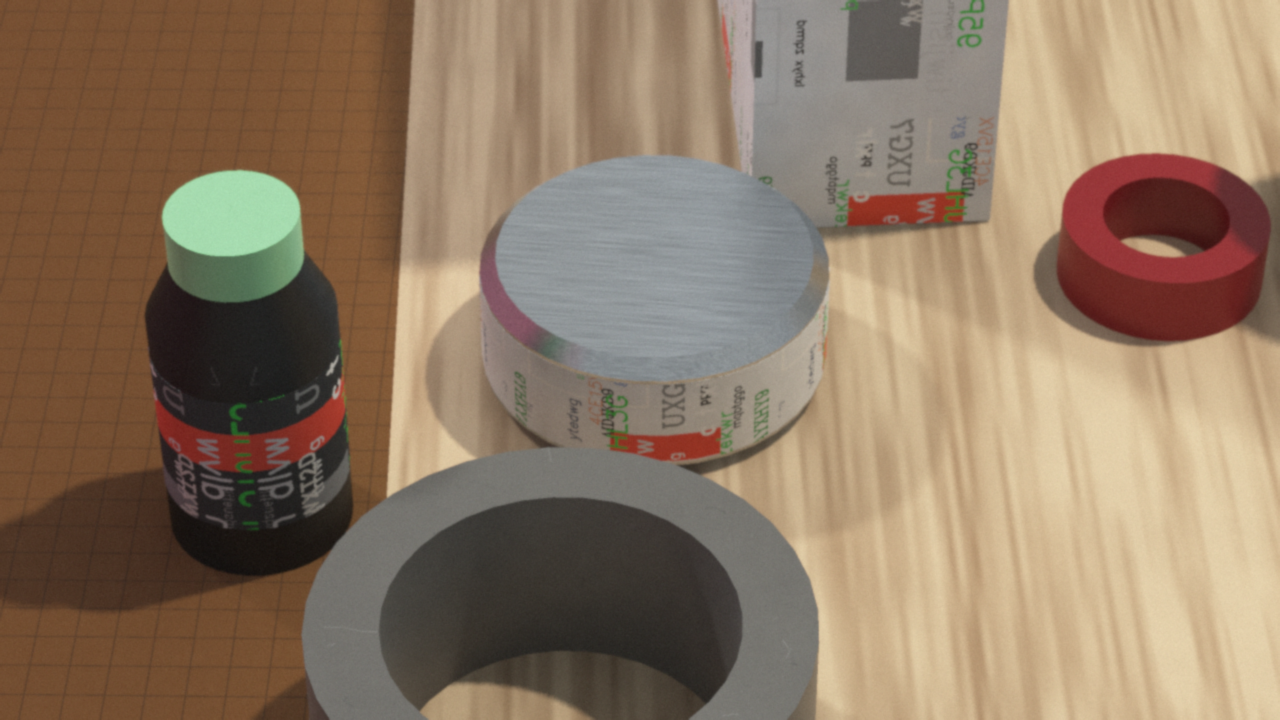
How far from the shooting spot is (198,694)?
2.479 ft

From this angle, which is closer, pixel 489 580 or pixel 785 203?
pixel 489 580

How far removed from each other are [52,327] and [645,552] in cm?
19.3

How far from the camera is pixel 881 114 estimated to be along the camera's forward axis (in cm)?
85.6

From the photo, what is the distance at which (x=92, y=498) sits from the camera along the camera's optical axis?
804 mm

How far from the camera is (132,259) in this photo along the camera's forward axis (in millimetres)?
871

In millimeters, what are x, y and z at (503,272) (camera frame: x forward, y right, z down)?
(811, -33, -21)

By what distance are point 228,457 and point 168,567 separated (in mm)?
41

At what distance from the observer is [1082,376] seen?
2.742ft

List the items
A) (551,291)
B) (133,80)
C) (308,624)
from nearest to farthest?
1. (308,624)
2. (551,291)
3. (133,80)

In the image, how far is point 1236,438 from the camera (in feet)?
2.686

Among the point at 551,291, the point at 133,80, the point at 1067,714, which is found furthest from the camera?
the point at 133,80

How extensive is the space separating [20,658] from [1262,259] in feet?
1.052

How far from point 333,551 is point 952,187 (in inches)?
8.95

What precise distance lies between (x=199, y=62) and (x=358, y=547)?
9.98 inches

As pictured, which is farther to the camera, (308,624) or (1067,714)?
(1067,714)

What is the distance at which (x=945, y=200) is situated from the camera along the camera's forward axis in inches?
34.47

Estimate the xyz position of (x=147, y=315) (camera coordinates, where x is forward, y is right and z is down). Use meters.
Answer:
(0.755, -0.110, -0.010)

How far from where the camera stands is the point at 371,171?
0.898m

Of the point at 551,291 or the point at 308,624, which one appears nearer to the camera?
the point at 308,624

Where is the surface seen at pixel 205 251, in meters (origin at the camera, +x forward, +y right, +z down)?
(0.730, -0.094, -0.023)

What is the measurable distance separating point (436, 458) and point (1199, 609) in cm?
18.4

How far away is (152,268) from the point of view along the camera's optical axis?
86.8 centimetres
